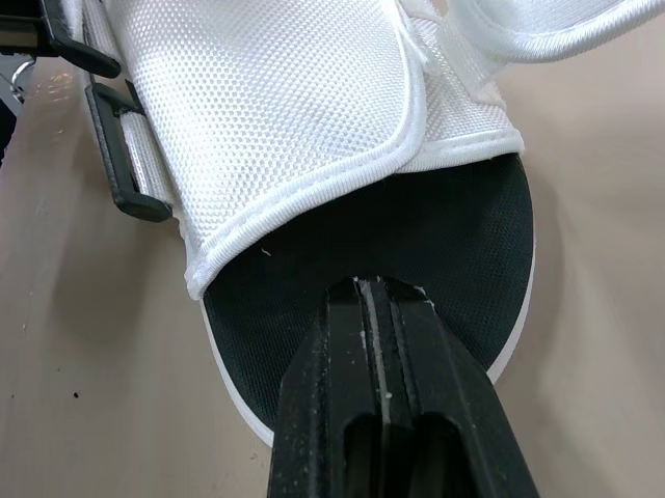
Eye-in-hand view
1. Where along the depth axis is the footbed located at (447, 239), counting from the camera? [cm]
11.4 cm.
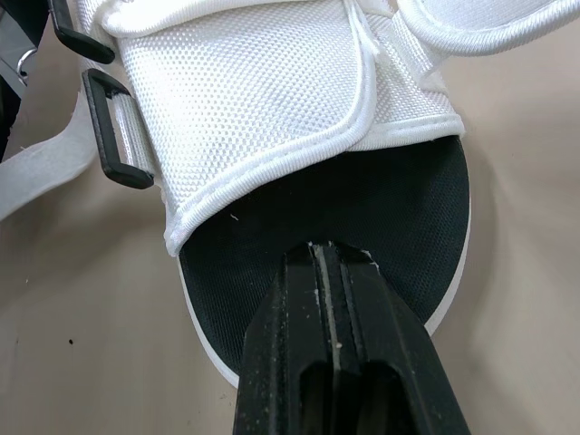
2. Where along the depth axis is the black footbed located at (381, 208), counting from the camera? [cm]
11.1 cm.
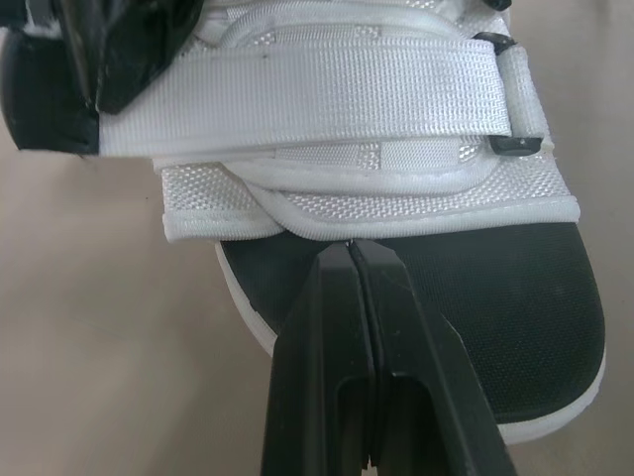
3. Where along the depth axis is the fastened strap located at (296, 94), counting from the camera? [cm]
10.1 cm.
